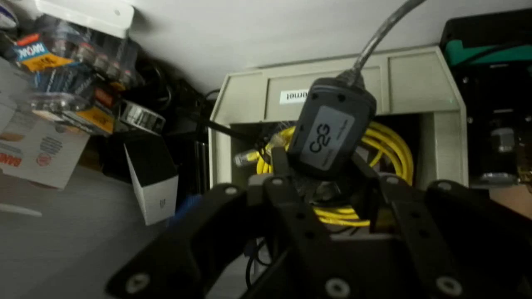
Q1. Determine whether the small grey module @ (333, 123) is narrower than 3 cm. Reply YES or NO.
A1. YES

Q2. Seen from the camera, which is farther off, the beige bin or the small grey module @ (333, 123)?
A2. the beige bin

